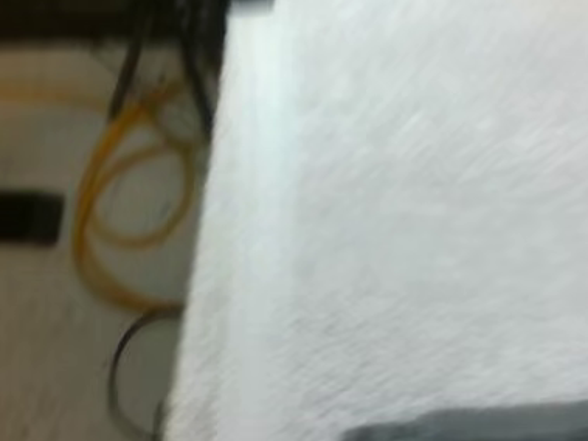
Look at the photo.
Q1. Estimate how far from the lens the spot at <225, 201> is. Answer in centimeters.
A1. 45.3

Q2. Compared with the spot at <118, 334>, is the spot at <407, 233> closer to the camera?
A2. Yes

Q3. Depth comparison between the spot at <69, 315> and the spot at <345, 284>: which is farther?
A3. spot at <69, 315>

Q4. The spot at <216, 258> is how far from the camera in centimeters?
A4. 44.3

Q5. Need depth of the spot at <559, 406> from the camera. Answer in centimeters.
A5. 36.9

